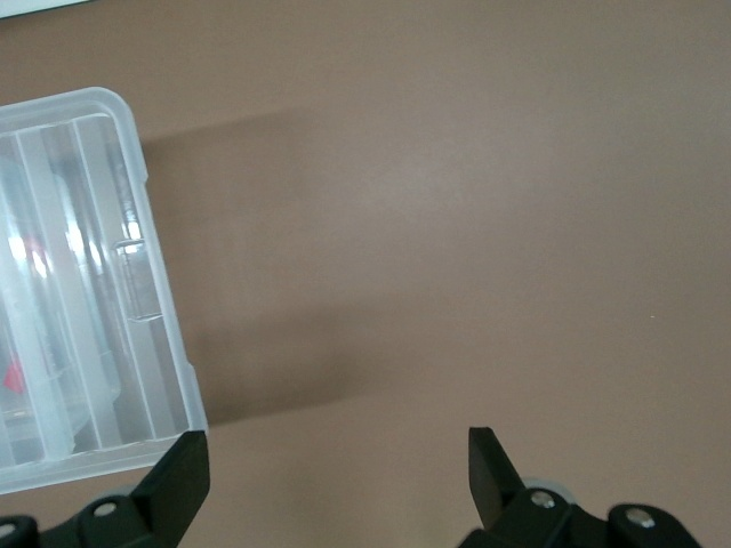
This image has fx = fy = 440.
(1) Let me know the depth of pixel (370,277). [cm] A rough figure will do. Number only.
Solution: 63
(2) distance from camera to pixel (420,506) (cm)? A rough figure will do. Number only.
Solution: 66
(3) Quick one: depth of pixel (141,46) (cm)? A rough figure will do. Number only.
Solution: 60
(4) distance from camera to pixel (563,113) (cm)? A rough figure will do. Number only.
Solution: 60
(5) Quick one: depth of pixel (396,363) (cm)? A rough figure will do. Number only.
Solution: 64
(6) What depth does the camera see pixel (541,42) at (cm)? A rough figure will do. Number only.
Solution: 60
